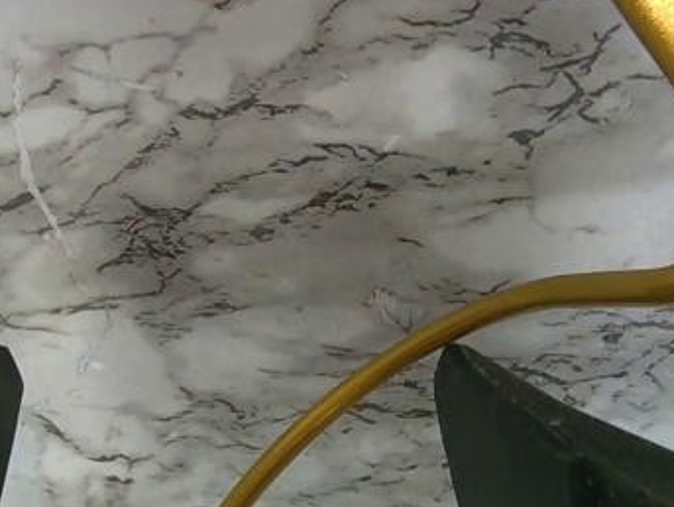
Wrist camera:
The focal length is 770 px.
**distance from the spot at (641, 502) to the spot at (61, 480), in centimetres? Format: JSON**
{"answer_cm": 15.5}

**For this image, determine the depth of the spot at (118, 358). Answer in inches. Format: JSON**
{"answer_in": 6.9}

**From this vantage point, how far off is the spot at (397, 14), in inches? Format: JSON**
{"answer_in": 5.6}

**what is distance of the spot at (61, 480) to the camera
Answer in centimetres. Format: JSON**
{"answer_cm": 19.0}

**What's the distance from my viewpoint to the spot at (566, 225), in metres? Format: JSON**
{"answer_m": 0.153}

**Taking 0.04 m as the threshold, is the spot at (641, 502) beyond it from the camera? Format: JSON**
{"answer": true}

